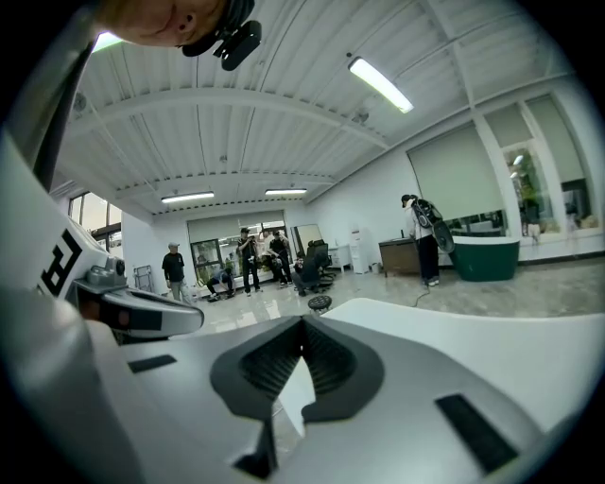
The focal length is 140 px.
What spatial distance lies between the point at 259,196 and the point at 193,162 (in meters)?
2.380

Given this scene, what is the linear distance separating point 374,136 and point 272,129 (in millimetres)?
1908

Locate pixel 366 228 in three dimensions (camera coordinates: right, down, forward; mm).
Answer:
(1706, -430, 3691)

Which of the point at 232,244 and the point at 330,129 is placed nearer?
the point at 330,129

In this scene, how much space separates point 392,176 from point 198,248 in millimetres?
5603

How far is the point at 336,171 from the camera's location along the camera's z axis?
3783 mm

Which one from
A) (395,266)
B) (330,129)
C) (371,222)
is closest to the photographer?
(330,129)

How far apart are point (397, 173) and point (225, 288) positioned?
213.41 inches

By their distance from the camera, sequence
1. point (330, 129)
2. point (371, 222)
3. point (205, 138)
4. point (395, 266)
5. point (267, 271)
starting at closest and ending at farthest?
point (205, 138) < point (330, 129) < point (395, 266) < point (371, 222) < point (267, 271)

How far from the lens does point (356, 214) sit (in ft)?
12.738

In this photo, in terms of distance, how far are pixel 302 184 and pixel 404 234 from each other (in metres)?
3.145

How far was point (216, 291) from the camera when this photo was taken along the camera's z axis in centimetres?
372.3

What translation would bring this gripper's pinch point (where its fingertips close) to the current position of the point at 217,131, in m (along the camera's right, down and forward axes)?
(-1.250, -1.702, 1.481)

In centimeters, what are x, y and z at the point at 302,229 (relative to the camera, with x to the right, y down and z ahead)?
(-5.8, -54.4, 520.4)

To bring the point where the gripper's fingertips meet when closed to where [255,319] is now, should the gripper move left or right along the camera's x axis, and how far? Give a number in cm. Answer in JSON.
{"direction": "left", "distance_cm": 78.9}

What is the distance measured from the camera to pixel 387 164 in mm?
2840

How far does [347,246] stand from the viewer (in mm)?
4189

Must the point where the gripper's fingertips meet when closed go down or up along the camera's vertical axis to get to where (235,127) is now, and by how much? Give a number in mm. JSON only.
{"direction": "up", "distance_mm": 1762}

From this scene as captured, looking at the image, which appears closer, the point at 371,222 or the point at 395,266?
the point at 395,266

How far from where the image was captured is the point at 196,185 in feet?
8.696

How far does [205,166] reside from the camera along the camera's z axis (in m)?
2.250

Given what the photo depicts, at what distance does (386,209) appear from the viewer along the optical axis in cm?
312.5

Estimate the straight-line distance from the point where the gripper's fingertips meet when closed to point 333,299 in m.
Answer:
2.516

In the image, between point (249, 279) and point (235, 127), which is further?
point (249, 279)

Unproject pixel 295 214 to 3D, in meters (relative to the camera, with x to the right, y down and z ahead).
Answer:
(-0.295, -1.080, 5.068)

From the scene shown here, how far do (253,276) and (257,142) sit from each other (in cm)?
318.5

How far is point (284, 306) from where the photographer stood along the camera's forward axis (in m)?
2.508
